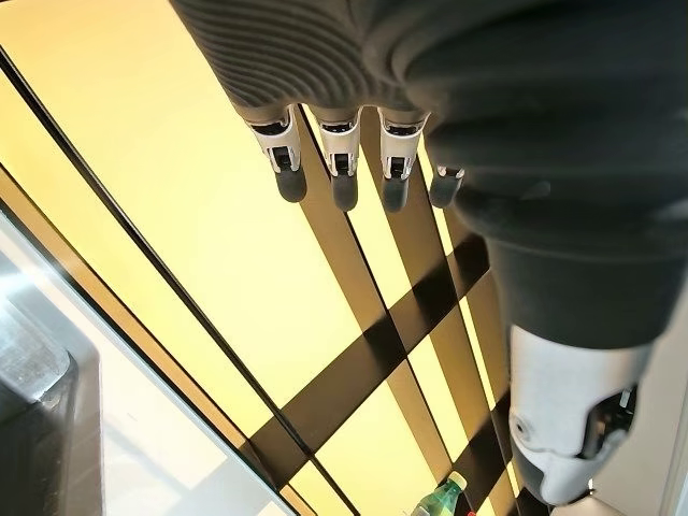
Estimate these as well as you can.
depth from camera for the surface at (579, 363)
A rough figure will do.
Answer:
7 cm
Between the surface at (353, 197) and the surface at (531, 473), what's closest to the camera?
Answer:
the surface at (531, 473)
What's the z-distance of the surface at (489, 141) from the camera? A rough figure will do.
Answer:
6 cm
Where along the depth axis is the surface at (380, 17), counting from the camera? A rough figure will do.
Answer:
5 cm
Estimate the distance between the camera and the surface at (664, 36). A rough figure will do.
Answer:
4 cm
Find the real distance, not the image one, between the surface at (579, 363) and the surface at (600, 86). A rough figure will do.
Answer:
6 cm
